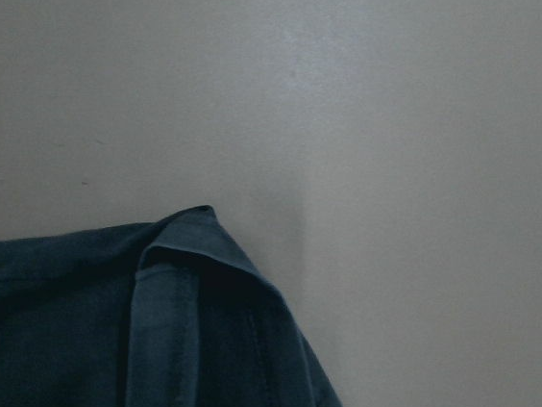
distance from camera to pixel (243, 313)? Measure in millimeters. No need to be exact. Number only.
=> 204
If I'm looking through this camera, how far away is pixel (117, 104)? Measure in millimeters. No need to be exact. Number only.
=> 221
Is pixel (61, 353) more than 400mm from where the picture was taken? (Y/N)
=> N.
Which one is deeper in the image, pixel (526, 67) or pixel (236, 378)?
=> pixel (526, 67)
